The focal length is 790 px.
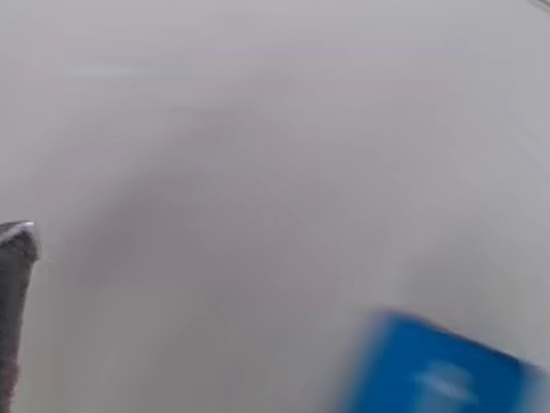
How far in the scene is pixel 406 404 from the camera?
0.134 meters

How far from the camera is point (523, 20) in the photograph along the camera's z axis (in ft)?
0.699

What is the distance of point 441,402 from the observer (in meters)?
0.134

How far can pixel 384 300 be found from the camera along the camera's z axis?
0.151 metres
